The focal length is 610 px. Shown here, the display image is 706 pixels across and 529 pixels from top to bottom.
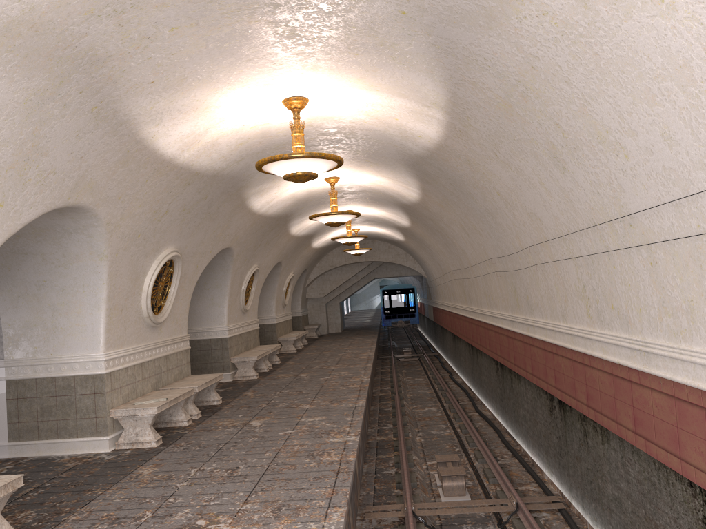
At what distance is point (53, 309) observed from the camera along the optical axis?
7.70 meters

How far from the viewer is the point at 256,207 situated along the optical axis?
38.7ft

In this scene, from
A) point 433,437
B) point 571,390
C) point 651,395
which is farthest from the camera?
point 433,437

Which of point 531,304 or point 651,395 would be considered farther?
point 531,304

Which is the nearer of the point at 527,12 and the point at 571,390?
the point at 527,12

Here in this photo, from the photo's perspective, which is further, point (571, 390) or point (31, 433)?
point (31, 433)

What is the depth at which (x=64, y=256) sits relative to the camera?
7.37 meters

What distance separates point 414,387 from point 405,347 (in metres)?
12.8

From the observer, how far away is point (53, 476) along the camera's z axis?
6.62 meters

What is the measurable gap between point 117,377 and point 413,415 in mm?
7759

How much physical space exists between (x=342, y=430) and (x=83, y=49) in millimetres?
5336

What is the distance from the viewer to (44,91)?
466cm

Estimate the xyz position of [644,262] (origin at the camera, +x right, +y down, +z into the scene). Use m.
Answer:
(2.15, -0.01, 4.50)

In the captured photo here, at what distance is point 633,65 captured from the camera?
334cm

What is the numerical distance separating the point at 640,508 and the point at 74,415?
6448mm

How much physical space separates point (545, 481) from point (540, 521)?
1.47m

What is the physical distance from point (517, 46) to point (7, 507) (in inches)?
232

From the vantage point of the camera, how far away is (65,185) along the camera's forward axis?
19.2ft

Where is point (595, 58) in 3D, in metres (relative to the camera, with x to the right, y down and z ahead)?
(1.42, -1.21, 3.59)

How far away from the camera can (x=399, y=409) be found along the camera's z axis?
517 inches

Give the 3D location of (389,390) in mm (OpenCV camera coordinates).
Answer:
(1008, 3524, 17032)

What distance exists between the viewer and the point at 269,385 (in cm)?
1250

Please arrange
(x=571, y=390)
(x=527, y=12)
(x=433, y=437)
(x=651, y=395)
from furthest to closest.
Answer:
1. (x=433, y=437)
2. (x=571, y=390)
3. (x=651, y=395)
4. (x=527, y=12)
